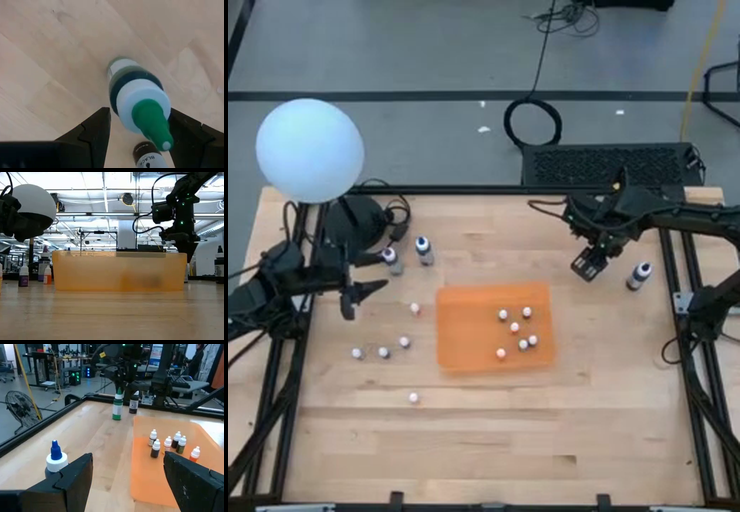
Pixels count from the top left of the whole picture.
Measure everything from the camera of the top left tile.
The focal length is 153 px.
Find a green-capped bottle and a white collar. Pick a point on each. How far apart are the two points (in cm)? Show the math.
Green-capped bottle: at (135, 91), depth ≈ 7.6 cm
White collar: at (132, 105), depth ≈ 7.7 cm
Difference in the image plane ≈ 0.7 cm
Depth difference = 7.7 - 7.6 = 0.1 cm
Total distance = √(difference in the image plane² + depth difference²) = √(0.7² + 0.1²) = 0.7 cm
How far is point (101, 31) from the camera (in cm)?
15.5
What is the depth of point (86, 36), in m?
0.154
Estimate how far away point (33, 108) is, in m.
0.168
